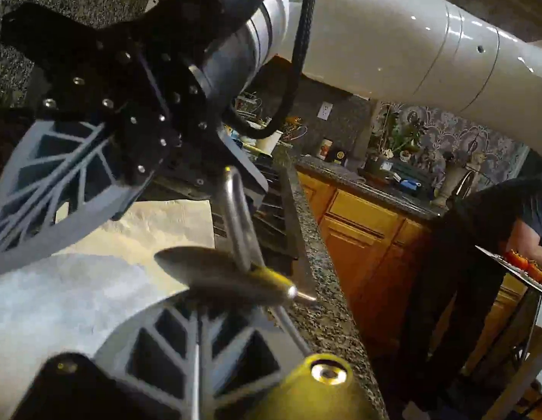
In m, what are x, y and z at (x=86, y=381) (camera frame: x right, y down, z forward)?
(-0.036, 0.035, 0.068)

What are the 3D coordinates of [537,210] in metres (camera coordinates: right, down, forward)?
(0.999, 0.006, 1.402)

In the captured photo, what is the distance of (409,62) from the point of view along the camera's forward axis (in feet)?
0.942

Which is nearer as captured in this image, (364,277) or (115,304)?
(115,304)

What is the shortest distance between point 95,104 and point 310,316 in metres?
0.307

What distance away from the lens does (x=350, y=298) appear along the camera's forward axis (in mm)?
2138

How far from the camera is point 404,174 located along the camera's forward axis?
8.677ft

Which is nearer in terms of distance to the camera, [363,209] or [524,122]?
[524,122]

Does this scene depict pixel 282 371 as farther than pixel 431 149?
No

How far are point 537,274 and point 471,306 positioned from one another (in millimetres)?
598

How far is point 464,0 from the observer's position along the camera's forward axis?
2.393 meters

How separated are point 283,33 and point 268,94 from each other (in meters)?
2.174

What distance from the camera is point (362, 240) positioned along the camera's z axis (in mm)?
2062

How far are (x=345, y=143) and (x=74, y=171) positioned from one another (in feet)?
8.235

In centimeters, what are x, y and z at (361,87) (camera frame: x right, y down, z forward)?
(7.5, -9.8, 30.7)

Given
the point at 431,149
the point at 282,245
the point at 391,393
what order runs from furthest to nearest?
1. the point at 431,149
2. the point at 391,393
3. the point at 282,245

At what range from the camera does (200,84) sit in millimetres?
155

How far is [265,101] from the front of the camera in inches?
92.69

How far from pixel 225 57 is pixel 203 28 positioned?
39mm

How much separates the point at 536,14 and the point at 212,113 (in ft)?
10.324

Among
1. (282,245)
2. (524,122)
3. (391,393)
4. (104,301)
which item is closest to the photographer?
(104,301)

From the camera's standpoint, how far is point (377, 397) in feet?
0.972

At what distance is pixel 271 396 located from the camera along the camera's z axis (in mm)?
72
